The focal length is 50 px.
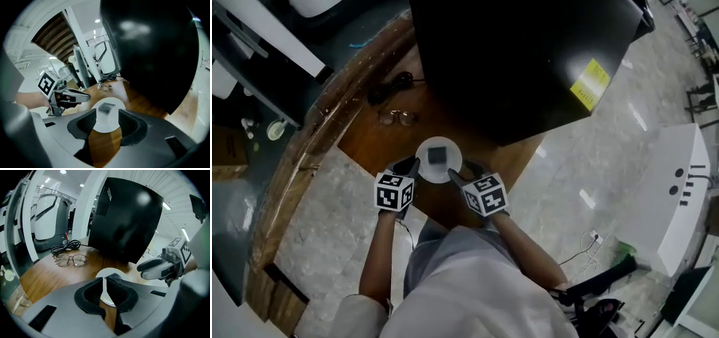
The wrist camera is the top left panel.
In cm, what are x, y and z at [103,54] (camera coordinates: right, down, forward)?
(-3.9, -79.7, 122.3)

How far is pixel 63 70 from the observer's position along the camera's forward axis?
5.576 feet

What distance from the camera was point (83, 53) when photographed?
37.11 inches

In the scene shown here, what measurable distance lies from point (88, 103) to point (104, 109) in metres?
0.17

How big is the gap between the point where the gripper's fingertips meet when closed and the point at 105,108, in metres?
0.18

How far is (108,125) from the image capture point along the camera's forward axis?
178 millimetres

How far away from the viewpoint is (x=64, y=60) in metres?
2.27

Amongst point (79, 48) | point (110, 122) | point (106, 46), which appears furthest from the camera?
point (106, 46)

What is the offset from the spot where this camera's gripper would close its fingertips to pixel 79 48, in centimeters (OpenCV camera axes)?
(-51.7, -77.6, 68.8)

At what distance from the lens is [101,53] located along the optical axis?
1211 mm

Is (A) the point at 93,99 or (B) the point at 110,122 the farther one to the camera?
(A) the point at 93,99

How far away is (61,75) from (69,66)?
1.810ft

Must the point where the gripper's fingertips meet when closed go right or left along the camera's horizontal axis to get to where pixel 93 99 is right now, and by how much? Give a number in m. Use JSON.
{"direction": "left", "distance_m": 0.086}

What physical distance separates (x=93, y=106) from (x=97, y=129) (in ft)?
0.49

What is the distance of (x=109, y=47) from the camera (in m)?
1.12

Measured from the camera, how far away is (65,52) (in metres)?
1.90

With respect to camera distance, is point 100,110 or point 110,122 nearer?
point 110,122

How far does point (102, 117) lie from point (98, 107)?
0.240 ft

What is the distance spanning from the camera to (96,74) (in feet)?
4.05

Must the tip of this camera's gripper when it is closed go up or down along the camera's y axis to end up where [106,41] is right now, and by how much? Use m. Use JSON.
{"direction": "up", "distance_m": 1.161}

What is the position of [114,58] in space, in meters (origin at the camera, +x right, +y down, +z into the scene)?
(0.255, -0.715, 1.286)

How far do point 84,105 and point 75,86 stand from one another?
5.826 feet

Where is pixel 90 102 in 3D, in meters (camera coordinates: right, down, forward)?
(-0.118, 0.145, 0.370)

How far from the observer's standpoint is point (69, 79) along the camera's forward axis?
6.178 ft

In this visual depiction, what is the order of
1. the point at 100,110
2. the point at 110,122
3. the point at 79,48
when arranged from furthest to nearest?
the point at 79,48
the point at 100,110
the point at 110,122

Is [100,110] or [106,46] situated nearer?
[100,110]
